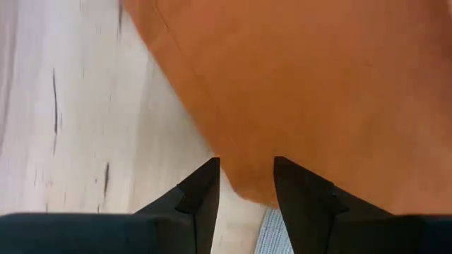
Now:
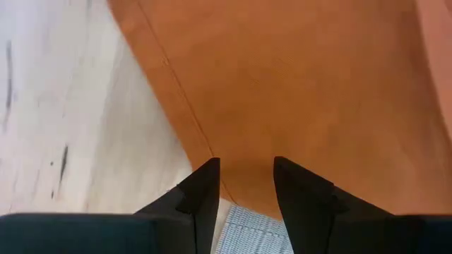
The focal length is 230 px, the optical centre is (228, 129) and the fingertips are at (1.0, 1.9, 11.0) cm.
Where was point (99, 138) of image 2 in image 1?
[136, 152]
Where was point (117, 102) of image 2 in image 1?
[150, 114]
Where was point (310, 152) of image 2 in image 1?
[343, 150]
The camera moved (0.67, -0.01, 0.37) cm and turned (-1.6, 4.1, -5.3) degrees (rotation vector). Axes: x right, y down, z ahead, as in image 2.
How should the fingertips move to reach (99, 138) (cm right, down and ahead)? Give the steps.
Same point in image 1: (136, 152)
Lens distortion: small
Without the rotation = (136, 152) rotated by (1.6, -4.1, 5.3) degrees = (115, 137)
Parallax in x = 115 - 99 = 16 px
Pixels from centre = 115 - 228 = -113 px
Depth = (focal length * move right - pixels from centre * move ahead) / parallax = (230 * 0.67 - (-113) * 0.37) / 16 = (154.1 - (-41.81)) / 16 = 195.91 / 16 = 12.2 cm
Right of the camera = (x - centre x) * depth / focal length = (99 - 228) * 12.2 / 230 = -6.8 cm
Down from the camera = (y - centre y) * depth / focal length = (138 - 129) * 12.2 / 230 = 0.5 cm
Offset = (right, down, depth) - fingertips = (-6.8, 0.5, 12.2) - (1.0, 1.9, 11.0) = (-7.8, -1.4, 1.2) cm
Between the fingers? no
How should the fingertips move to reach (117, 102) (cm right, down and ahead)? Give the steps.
Same point in image 1: (150, 114)
Lens distortion: small
Without the rotation = (150, 114) rotated by (1.6, -4.1, 5.3) degrees = (133, 99)
Parallax in x = 133 - 117 = 16 px
Pixels from centre = 133 - 228 = -95 px
Depth = (focal length * move right - pixels from centre * move ahead) / parallax = (230 * 0.67 - (-95) * 0.37) / 16 = (154.1 - (-35.15)) / 16 = 189.25 / 16 = 11.8 cm
Right of the camera = (x - centre x) * depth / focal length = (117 - 228) * 11.8 / 230 = -5.7 cm
Down from the camera = (y - centre y) * depth / focal length = (102 - 129) * 11.8 / 230 = -1.4 cm
Offset = (right, down, depth) - fingertips = (-5.7, -1.4, 11.8) - (1.0, 1.9, 11.0) = (-6.7, -3.3, 0.8) cm
Between the fingers? no
